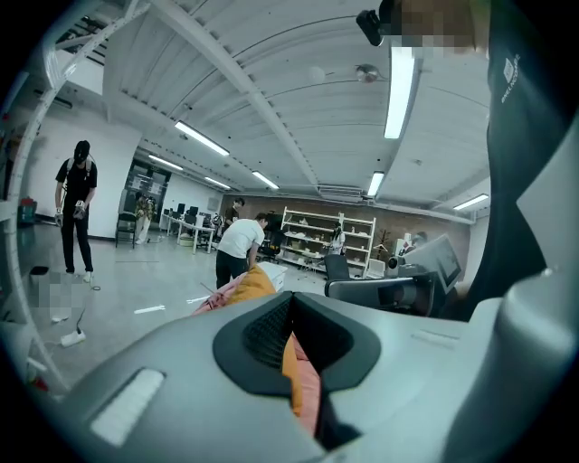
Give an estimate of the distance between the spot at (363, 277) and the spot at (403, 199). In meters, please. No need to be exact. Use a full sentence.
The direct distance between the spot at (363, 277) and the spot at (403, 199) works out to 2.8 metres.
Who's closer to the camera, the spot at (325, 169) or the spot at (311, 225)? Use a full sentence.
Between the spot at (325, 169) and the spot at (311, 225), the one more in the foreground is the spot at (325, 169).
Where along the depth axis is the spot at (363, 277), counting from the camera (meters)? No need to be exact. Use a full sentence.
The camera is separated from the spot at (363, 277) by 3.6 metres.
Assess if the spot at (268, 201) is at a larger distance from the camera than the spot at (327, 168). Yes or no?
yes
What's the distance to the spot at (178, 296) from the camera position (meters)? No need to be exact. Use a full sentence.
In this image, the depth of the spot at (178, 296) is roughly 1.4 metres.
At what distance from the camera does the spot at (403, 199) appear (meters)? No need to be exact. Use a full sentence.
The range from the camera to the spot at (403, 199) is 3.7 metres.
